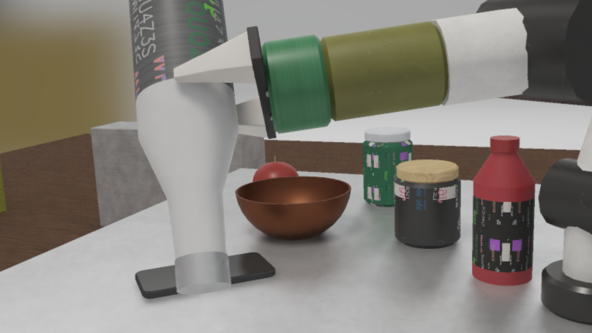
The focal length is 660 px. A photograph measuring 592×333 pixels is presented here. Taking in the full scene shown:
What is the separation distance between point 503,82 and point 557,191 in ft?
0.877

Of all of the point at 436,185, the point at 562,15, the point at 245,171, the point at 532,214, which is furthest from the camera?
the point at 245,171

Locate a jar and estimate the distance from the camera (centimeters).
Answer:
(427, 203), 80.1 centimeters

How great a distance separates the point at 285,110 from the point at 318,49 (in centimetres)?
4.0

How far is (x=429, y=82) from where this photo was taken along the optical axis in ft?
1.247

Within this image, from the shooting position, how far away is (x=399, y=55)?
37.7 cm

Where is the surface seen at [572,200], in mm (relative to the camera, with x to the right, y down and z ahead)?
(251, 31, 597)

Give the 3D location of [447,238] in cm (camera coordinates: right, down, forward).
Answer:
(18.7, 8.9, 81.3)

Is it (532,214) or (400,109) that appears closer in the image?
(400,109)

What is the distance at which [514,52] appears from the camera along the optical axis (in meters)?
0.377

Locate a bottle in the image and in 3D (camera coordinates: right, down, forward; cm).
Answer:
(503,216), at (21.5, 5.2, 68.1)

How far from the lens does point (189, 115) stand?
1.201 ft

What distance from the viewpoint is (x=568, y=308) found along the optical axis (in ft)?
1.983

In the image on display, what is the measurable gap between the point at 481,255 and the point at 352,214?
0.985 feet

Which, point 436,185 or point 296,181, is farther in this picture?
point 296,181

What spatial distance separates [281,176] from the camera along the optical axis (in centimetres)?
100.5

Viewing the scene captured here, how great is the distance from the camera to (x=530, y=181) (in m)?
0.683

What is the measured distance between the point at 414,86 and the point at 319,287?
1.234 ft

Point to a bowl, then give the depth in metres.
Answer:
(293, 215), 0.824 metres

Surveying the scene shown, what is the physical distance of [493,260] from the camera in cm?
69.5
